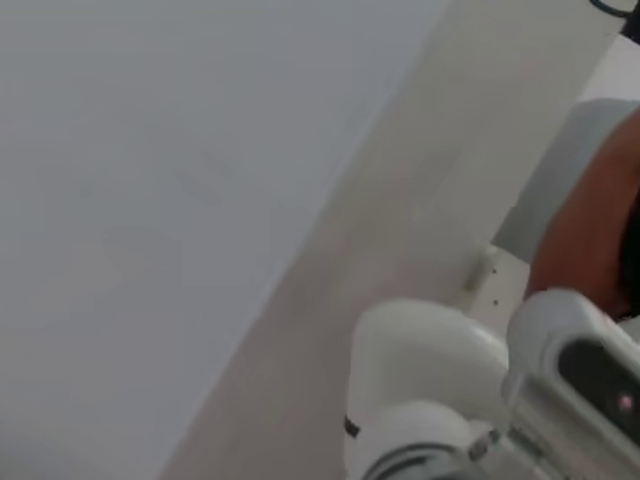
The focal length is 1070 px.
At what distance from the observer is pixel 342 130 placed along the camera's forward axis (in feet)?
2.44

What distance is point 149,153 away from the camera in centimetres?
73.9

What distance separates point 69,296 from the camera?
74.5cm

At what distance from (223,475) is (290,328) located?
13.4cm

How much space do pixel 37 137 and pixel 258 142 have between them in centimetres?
15.4

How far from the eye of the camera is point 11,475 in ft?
2.47

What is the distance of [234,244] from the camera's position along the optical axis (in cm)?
74.6

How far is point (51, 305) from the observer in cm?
74.5

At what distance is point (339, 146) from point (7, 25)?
0.24 m

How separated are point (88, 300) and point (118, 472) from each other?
0.401ft

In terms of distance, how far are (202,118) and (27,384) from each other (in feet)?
0.73

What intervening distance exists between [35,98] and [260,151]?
160 millimetres

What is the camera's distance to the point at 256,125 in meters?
0.74

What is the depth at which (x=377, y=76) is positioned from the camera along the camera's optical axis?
742 millimetres

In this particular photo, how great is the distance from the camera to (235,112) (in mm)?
739

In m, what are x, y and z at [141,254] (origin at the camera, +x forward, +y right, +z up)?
(0.744, -0.125, -0.011)

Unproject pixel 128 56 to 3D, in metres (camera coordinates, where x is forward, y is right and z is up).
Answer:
(0.733, -0.133, 0.127)

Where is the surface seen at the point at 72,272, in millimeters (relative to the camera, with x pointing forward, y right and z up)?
(744, -173, -23)
